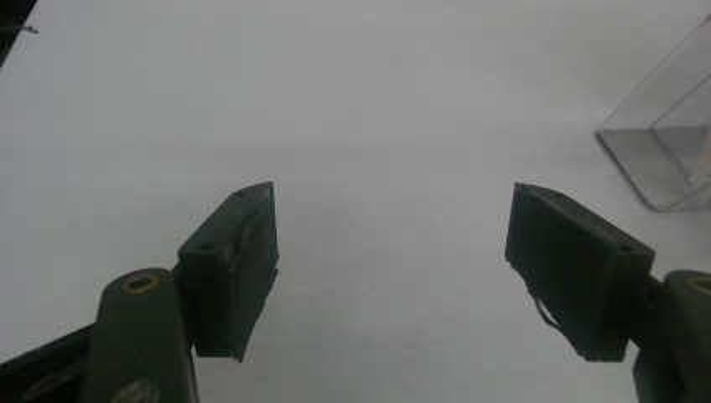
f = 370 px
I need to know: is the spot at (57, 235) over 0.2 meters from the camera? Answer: No
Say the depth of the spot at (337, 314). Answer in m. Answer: 0.134 meters
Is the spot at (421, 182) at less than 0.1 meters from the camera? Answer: No
